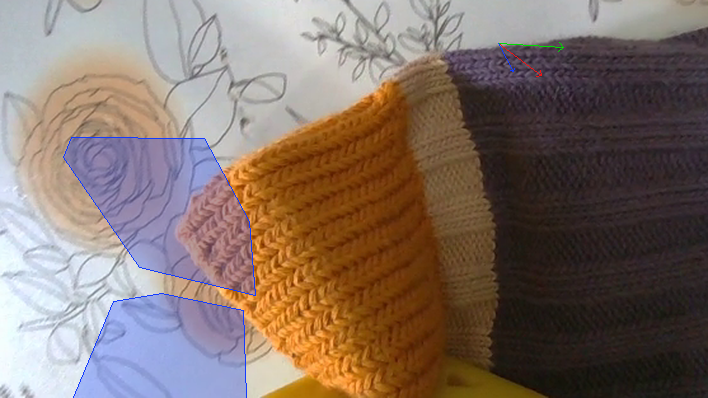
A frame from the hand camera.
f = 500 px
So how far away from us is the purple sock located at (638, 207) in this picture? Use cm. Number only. 8.5
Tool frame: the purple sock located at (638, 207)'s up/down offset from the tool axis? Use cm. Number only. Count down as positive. -3.4
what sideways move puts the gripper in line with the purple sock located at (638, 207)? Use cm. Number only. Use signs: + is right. 4.2
